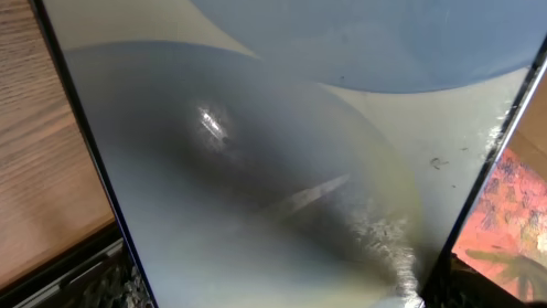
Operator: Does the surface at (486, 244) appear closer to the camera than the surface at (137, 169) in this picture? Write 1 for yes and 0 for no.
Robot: 0
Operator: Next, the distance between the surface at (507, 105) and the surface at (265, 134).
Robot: ~1.7 inches
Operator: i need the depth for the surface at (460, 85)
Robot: About 2.3 inches from the camera.
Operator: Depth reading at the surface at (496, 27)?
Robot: Around 2.1 inches.
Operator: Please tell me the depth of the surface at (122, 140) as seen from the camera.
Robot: I'd say 2.7 inches.
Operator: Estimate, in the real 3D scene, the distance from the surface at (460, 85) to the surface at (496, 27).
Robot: 0.4 inches or so.
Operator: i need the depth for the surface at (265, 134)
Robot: Its depth is about 2.6 inches.
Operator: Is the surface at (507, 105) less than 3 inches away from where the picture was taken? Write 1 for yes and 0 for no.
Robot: 1
